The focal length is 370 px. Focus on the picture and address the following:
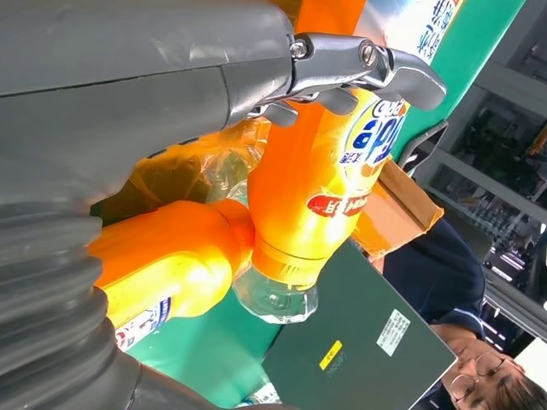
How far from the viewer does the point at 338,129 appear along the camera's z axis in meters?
0.17

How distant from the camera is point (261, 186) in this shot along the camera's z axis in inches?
8.04

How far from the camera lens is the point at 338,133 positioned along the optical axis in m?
0.17

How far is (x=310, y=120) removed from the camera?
170 millimetres

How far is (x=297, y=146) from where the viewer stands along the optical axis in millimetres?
179

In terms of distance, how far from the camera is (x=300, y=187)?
0.19m

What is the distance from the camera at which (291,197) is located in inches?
7.70
